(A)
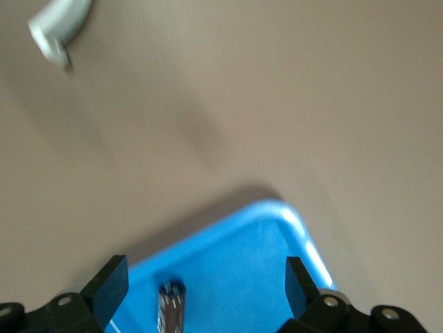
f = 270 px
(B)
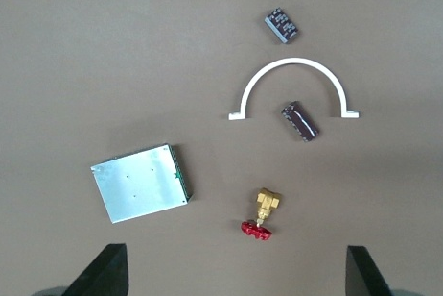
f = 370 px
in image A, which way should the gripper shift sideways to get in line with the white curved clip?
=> left
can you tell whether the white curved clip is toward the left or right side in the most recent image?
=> right
